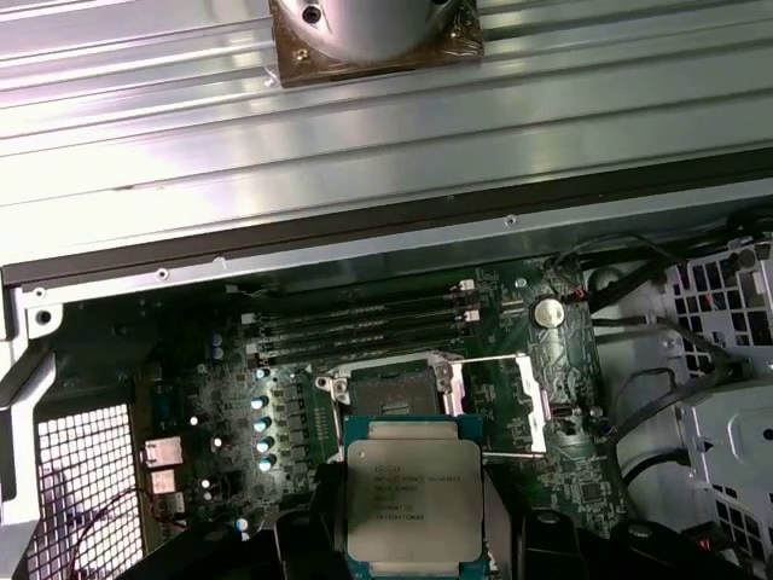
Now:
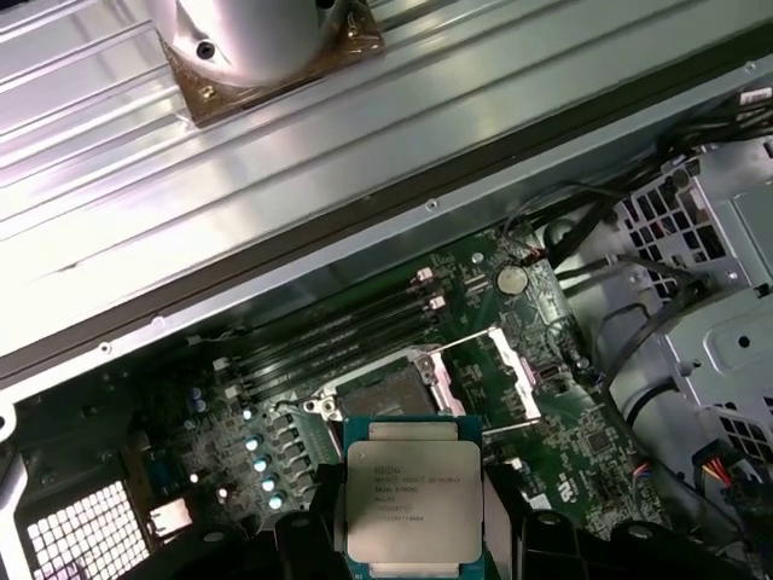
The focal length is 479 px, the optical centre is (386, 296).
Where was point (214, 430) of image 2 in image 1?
[223, 380]
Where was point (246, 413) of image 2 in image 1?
[259, 373]
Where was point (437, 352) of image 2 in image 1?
[459, 363]
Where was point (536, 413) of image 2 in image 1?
[542, 448]
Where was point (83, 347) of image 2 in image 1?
[144, 267]
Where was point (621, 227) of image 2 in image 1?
[667, 291]
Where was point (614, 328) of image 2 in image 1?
[636, 386]
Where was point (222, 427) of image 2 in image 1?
[232, 379]
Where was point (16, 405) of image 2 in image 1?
[65, 305]
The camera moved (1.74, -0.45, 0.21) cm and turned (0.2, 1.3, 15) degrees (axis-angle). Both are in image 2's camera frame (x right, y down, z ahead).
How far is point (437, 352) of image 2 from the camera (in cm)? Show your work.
In image 1: (459, 363)
Lens distortion: small
With the camera's turn undone = (459, 363) rotated by (-0.2, -1.3, -15) degrees = (463, 345)
Parallax in x = 463 - 437 = 26 px
Pixels from centre = 463 - 386 = 77 px
Depth = (focal length × move right - pixels from centre × move ahead) / parallax = (479 × 1.74 - 77 × 0.21) / 26 = (833.46 - 16.17) / 26 = 817.29 / 26 = 31.4 cm
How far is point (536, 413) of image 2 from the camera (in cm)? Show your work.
In image 1: (542, 448)
Lens distortion: small
With the camera's turn undone = (542, 448) rotated by (-0.2, -1.3, -15) degrees = (564, 405)
Parallax in x = 564 - 536 = 28 px
Pixels from centre = 564 - 386 = 178 px
Depth = (focal length × move right - pixels from centre × move ahead) / parallax = (479 × 1.74 - 178 × 0.21) / 28 = (833.46 - 37.38) / 28 = 796.08 / 28 = 28.4 cm
